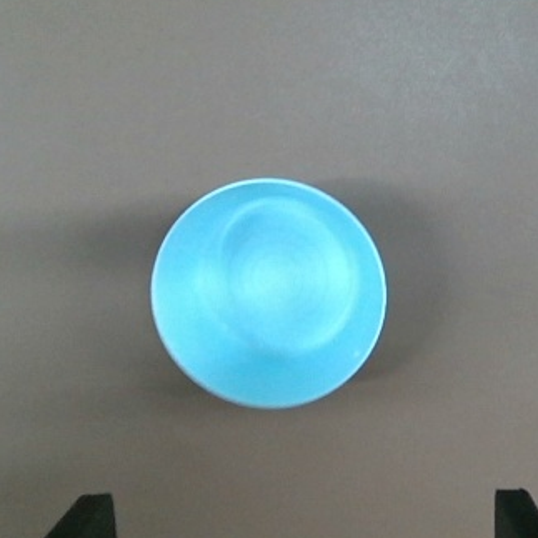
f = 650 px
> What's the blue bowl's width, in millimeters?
124
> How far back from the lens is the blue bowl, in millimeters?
374
